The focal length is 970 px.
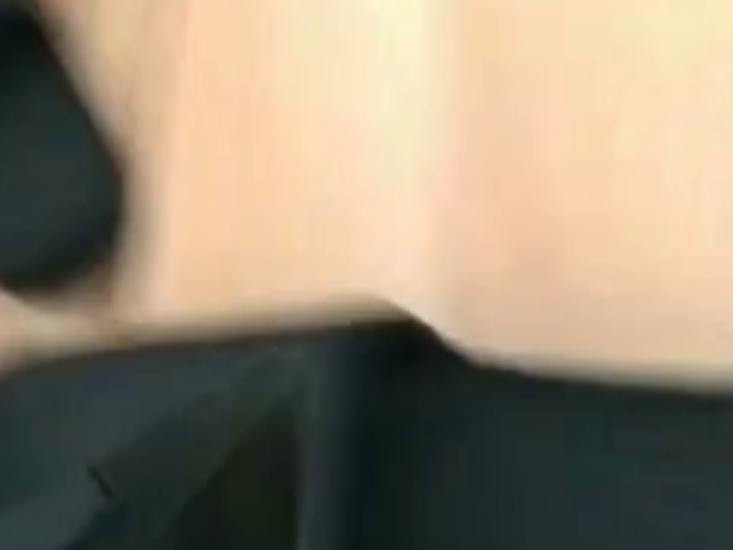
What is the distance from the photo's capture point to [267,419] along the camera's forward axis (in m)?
0.087

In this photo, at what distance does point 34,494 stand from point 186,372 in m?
0.050

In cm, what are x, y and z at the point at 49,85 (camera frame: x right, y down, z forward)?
(-16.2, -9.8, 50.0)

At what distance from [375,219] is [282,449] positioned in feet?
1.189

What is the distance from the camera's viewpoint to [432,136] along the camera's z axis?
18.17 inches

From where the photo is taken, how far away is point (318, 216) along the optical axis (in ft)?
1.513

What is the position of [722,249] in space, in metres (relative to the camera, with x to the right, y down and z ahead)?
(0.152, -0.011, 0.402)

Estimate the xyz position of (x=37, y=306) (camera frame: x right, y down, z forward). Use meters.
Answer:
(-0.160, 0.015, 0.485)

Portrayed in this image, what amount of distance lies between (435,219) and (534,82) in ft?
0.276

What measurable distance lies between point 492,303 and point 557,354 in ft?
0.122

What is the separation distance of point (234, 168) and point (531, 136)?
0.148 meters

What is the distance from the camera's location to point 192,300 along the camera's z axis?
0.463 metres

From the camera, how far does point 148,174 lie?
497 mm

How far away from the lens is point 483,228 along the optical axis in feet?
1.434

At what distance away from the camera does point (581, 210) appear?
1.400 feet

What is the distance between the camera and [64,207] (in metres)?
0.469

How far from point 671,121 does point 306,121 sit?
0.178m

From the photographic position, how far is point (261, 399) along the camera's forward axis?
0.296ft
